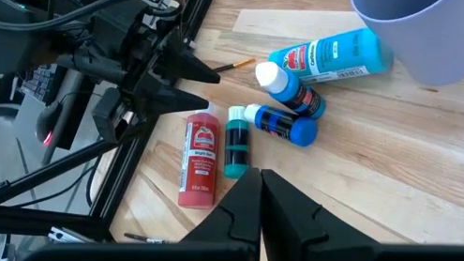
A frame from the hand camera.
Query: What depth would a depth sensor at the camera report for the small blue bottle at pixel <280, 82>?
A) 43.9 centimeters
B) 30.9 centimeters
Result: B
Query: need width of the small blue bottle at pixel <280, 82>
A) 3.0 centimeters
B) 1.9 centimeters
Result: A
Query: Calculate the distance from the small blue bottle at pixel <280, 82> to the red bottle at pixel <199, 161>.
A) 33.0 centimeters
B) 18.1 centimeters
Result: B
